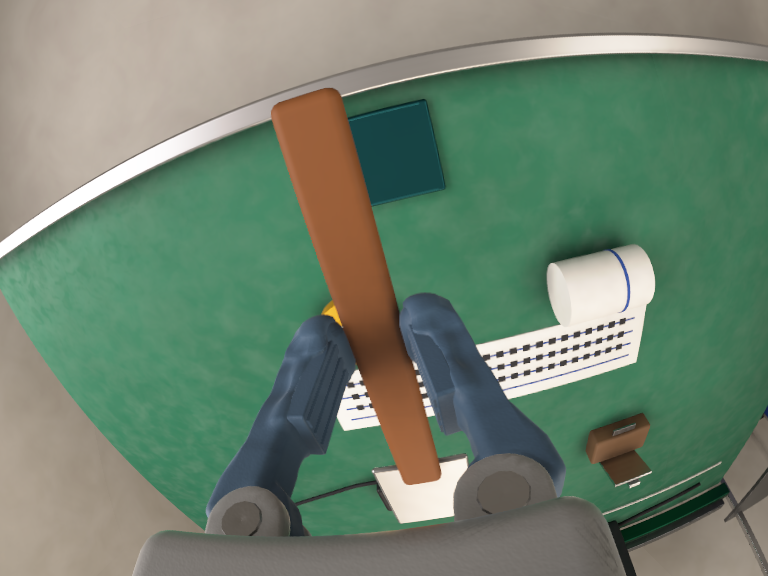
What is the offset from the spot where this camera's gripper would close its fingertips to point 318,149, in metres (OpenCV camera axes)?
(-0.014, -0.048, -0.034)

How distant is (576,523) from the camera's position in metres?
0.036

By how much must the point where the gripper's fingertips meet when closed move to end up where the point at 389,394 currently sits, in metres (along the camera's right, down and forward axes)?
(0.004, 0.022, 0.006)

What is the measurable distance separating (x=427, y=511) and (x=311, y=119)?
0.627 ft

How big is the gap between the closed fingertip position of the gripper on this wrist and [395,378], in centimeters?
1.6

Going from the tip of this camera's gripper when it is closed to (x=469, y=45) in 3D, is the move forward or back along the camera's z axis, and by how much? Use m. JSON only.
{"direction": "forward", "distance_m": 0.242}

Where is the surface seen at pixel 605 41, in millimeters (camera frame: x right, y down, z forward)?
(271, -301, 347)

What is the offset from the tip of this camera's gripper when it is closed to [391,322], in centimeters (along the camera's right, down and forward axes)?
(0.5, -0.5, -0.9)

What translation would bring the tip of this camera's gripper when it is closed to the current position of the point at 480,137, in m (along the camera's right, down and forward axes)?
(0.124, -0.204, 0.326)

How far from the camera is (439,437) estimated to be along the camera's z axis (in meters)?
0.731

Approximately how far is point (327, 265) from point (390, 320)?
2.5 cm

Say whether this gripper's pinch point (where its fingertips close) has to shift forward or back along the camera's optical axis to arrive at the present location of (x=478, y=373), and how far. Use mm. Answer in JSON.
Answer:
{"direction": "back", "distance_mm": 36}

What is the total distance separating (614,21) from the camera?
947 millimetres

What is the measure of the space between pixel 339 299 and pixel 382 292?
1.2cm

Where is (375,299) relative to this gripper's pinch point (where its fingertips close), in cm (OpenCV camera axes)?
(0.0, -1.1, -1.3)

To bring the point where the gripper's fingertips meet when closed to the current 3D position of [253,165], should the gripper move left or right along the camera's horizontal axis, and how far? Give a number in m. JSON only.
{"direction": "left", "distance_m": 0.167}

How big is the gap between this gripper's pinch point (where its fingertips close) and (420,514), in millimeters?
126

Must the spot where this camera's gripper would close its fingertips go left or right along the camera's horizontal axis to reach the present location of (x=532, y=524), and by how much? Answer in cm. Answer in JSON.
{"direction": "right", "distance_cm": 2.0}

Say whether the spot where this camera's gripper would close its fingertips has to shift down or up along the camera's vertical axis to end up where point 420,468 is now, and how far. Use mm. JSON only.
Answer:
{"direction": "down", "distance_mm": 62}

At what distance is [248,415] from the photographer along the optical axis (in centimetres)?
69.9
